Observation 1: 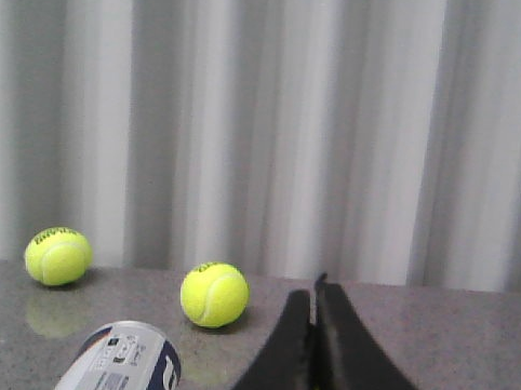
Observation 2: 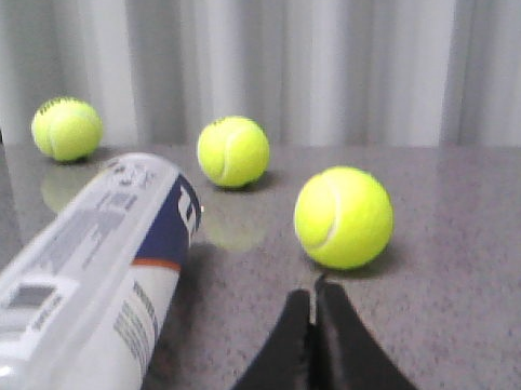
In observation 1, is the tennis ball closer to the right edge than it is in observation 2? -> No.
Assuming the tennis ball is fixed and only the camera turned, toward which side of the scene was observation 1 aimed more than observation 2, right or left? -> Right.
